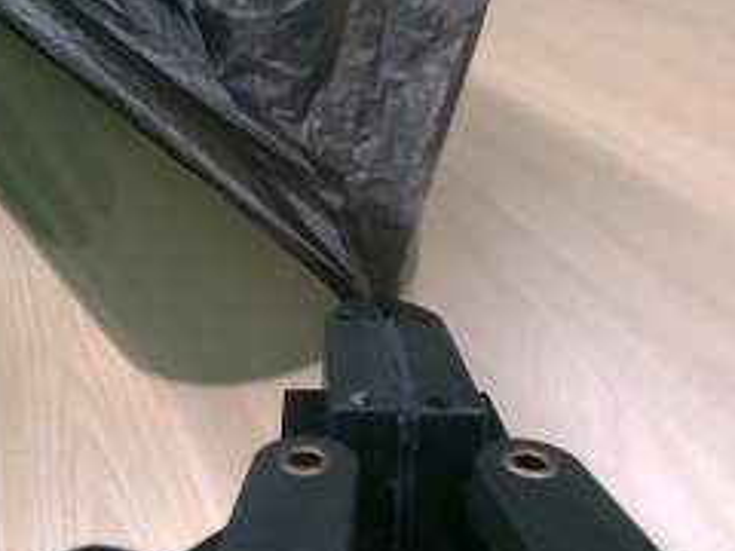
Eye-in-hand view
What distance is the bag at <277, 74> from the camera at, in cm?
14.0 cm
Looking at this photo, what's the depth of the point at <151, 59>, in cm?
14.5 cm
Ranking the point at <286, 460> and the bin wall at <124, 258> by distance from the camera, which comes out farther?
the bin wall at <124, 258>
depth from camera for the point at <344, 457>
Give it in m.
0.074 m
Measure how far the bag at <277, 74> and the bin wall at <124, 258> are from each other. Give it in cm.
11.5 cm
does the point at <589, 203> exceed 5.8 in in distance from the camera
yes
